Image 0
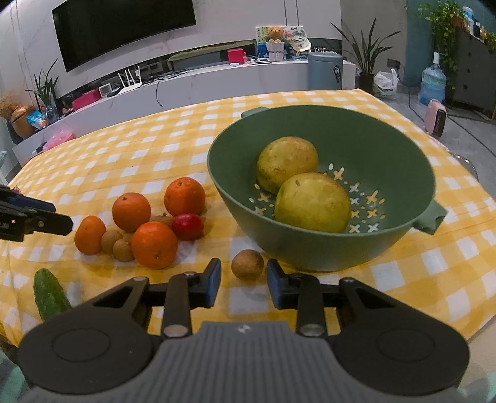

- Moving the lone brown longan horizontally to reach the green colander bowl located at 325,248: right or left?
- right
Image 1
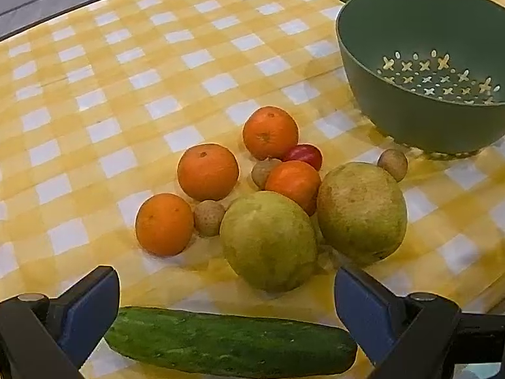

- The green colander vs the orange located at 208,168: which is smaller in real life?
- the orange
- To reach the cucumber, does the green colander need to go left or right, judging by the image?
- left
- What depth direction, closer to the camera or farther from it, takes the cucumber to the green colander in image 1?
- farther
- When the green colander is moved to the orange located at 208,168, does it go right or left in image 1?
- left
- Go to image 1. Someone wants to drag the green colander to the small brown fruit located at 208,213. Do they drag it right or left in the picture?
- left
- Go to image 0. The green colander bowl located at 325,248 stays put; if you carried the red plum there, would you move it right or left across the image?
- right
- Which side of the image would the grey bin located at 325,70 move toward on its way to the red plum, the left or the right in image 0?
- left
